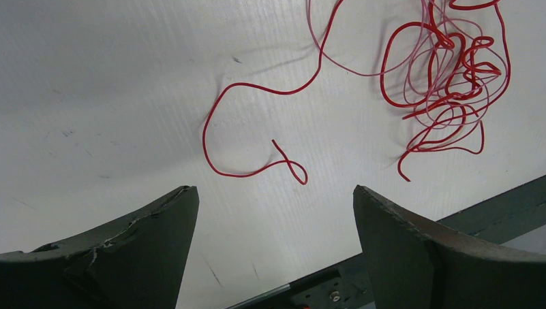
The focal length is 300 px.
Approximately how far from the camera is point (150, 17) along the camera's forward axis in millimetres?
178

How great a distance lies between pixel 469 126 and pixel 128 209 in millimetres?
339

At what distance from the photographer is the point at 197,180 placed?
245mm

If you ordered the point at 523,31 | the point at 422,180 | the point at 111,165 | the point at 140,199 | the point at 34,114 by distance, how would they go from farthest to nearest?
the point at 422,180 → the point at 523,31 → the point at 140,199 → the point at 111,165 → the point at 34,114

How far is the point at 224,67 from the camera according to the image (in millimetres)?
205

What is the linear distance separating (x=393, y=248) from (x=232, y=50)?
0.523 feet

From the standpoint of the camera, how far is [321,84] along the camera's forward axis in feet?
0.759

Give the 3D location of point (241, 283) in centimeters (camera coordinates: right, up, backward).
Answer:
(-3.5, -14.6, -33.3)

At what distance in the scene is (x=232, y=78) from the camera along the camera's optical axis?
0.210 metres

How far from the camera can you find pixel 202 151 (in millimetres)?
233

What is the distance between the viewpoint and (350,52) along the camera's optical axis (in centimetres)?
22.4

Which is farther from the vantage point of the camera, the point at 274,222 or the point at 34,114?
the point at 274,222

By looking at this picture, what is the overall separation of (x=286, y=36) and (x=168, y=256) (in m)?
0.160

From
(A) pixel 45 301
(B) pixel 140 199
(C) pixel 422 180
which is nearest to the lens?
(A) pixel 45 301

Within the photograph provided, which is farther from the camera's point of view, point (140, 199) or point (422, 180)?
point (422, 180)

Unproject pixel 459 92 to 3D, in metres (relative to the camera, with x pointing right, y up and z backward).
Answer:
(0.177, 0.059, -0.275)

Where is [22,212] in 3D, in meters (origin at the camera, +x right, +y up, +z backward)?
(-0.184, -0.042, -0.218)

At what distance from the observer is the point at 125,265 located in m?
0.080

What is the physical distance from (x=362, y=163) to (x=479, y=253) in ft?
0.749

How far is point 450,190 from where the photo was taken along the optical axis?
35.5cm

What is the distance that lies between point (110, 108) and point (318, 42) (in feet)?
0.494

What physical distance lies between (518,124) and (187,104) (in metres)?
0.357

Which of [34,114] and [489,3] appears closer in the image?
[34,114]
